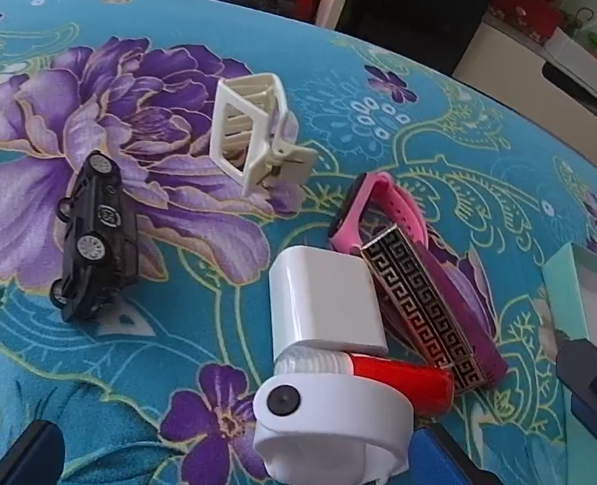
What's the camera's distance to pixel (x=213, y=314)?
Answer: 156 millimeters
What's the camera's distance to pixel (x=159, y=277)?
Answer: 159 millimeters
What's the camera's distance to pixel (x=61, y=90)?
Answer: 209 millimeters
What's the camera's distance to pixel (x=18, y=44)?
Answer: 231 millimeters
What's the camera's distance to pixel (x=464, y=161)?
Answer: 278 millimeters
